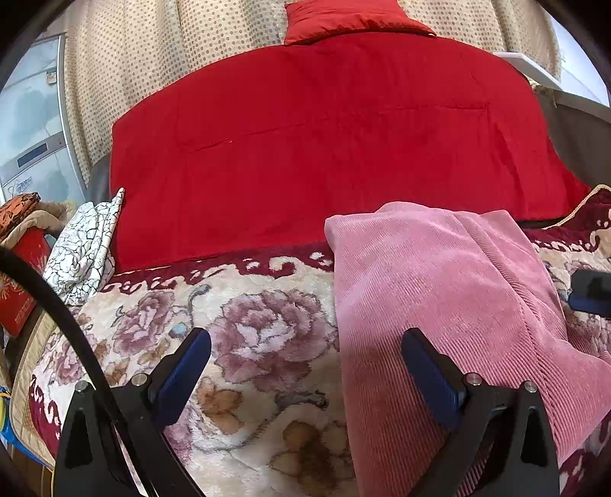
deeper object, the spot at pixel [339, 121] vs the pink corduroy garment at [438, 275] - The spot at pixel [339, 121].
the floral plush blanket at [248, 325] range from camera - 25 centimeters.
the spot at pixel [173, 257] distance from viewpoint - 45 centimeters.
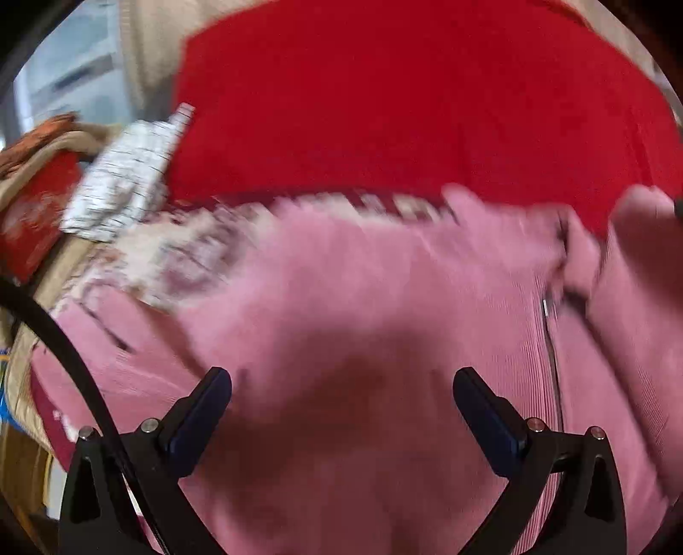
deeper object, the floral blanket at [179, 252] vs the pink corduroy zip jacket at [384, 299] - The floral blanket.
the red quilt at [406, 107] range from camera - 31 centimeters.
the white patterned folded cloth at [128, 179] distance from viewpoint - 35 centimeters.
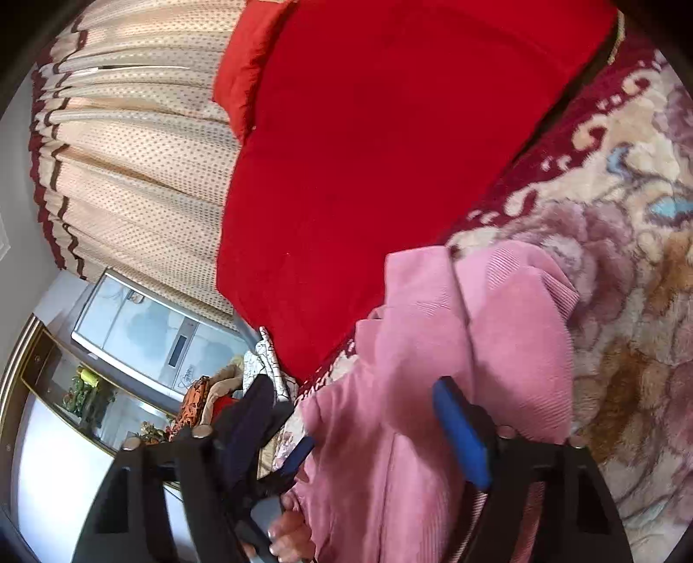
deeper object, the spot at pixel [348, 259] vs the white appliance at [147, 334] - The white appliance at [147, 334].
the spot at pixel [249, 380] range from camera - 92 centimeters.
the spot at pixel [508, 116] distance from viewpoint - 22 centimeters.
